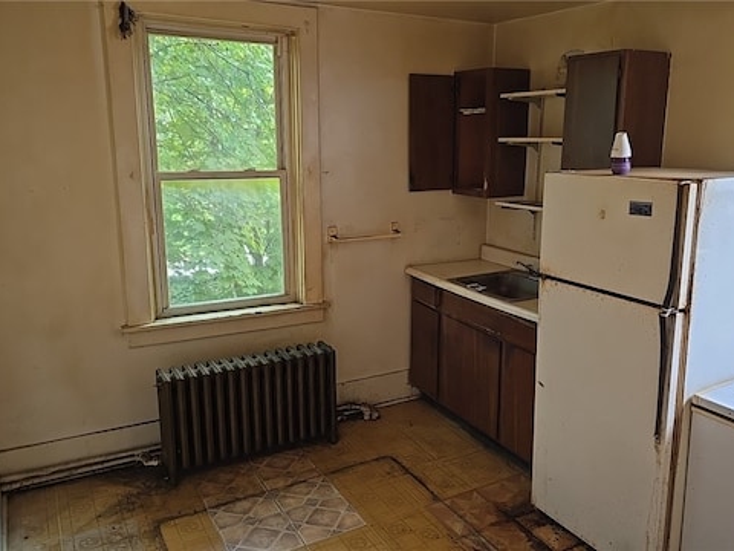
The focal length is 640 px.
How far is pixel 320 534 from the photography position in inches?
106

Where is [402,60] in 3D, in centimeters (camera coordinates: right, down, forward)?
(21, -122, 362)

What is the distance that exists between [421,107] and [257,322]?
1.54 meters

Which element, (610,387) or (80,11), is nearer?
(610,387)

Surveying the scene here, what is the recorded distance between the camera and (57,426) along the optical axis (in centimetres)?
317

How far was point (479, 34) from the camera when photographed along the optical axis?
12.5 ft

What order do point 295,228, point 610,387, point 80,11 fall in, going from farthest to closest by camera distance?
point 295,228 > point 80,11 > point 610,387

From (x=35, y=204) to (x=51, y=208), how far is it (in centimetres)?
6

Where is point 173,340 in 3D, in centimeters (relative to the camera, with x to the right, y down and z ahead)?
(-98, 33, 331)

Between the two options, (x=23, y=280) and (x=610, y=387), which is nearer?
(x=610, y=387)

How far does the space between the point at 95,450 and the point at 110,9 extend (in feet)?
6.85

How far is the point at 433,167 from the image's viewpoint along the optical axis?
12.4ft

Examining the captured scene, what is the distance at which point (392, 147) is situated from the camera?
3708mm

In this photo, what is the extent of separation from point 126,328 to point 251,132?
1166 mm

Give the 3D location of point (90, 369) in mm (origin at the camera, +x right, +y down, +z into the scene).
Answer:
(-1332, 456, 3190)

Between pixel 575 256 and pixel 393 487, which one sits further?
pixel 393 487

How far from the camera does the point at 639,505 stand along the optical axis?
224 centimetres

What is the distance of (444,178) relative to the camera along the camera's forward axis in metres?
3.83

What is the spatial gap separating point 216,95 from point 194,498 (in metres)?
1.94

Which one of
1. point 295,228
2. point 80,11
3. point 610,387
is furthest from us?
point 295,228

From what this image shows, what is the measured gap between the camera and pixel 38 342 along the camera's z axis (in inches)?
121

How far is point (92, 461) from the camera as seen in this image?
3.26 m

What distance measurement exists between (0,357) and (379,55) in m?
2.42
